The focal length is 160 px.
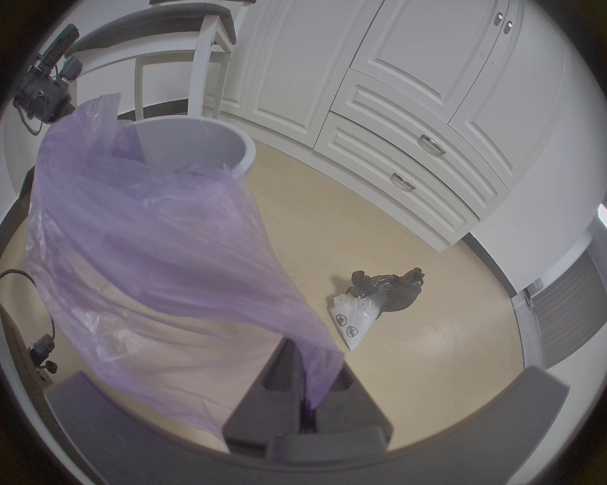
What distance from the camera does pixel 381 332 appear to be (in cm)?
33.4

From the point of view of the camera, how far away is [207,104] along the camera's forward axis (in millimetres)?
678

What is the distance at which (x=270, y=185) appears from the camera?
53.3cm

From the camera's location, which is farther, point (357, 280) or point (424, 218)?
point (424, 218)

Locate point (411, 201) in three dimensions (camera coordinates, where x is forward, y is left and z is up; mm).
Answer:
(612, -459, 176)

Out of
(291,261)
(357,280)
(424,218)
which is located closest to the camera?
(357,280)

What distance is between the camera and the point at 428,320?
403 mm

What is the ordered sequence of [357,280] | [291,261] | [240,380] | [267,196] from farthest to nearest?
[267,196] → [291,261] → [357,280] → [240,380]

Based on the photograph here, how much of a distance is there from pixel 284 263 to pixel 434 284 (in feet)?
1.922

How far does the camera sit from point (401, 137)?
0.477m

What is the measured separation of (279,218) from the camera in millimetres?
450

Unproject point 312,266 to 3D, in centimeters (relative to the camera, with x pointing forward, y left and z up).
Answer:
(38.9, -2.0, -5.4)

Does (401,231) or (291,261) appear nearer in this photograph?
(291,261)

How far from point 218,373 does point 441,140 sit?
870 millimetres

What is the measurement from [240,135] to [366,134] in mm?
560

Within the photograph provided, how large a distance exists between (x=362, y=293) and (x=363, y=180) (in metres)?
0.551

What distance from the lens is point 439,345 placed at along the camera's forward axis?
35.7cm

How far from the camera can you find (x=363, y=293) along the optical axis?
0.284 metres

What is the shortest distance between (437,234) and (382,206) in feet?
0.990

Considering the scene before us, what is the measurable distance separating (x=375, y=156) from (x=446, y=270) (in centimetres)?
62.2

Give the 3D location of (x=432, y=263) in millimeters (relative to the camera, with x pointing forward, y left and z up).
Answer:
(611, -572, -90)

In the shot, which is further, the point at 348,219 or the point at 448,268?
the point at 448,268

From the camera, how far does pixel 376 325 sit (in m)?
0.341
